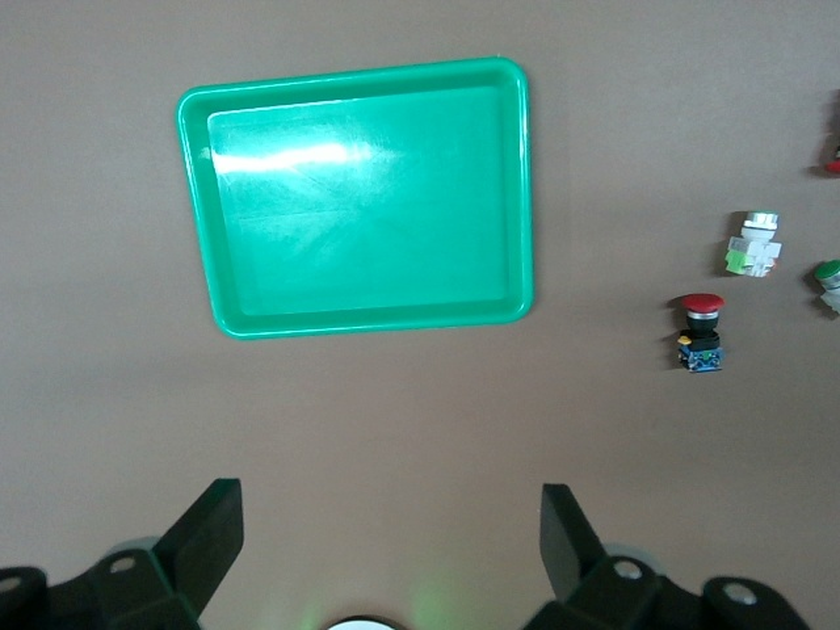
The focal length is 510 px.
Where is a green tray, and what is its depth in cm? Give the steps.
Position in the image: (362, 197)
Opposite edges: (195, 217), (529, 187)
Apparent size = √((529 − 195)² + (217 − 187)²) = 335 px
True size ≈ 33.6 cm
Distance from the camera = focal length × true size ÷ apparent size = 510 × 33.6 ÷ 335 = 51.2 cm
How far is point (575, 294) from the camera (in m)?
0.543
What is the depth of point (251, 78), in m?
0.496
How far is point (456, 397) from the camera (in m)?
0.580
